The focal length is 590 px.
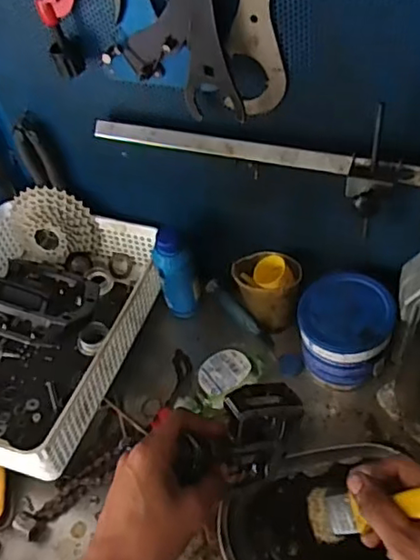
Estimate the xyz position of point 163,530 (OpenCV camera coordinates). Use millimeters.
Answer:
(-33, 178, 411)

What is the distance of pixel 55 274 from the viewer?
0.542 meters

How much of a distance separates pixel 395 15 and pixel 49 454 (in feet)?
1.642

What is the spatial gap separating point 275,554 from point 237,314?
299 mm

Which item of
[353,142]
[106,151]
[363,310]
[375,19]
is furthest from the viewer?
[106,151]

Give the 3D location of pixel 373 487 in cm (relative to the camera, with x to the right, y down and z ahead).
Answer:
(12.7, 16.2, 45.3)

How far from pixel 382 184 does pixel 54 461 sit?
0.423m

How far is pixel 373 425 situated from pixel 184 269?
282 millimetres

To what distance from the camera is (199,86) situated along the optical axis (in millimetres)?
567

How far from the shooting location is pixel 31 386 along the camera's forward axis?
0.696 meters

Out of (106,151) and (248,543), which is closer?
(248,543)

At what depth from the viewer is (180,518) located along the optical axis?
41.8cm

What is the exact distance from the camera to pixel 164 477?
0.425 m

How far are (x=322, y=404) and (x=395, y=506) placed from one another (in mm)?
248

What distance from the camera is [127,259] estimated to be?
2.635 ft

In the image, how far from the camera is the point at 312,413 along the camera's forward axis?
678 millimetres

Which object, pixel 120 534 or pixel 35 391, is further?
pixel 35 391

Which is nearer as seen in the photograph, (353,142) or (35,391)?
(353,142)

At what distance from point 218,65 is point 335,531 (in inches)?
16.51

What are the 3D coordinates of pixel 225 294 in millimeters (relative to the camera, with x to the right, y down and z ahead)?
(20, 19, 774)

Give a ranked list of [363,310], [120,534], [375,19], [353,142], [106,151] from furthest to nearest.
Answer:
[106,151], [363,310], [353,142], [375,19], [120,534]

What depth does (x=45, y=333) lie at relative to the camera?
47.1 centimetres

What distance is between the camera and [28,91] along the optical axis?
2.234 ft
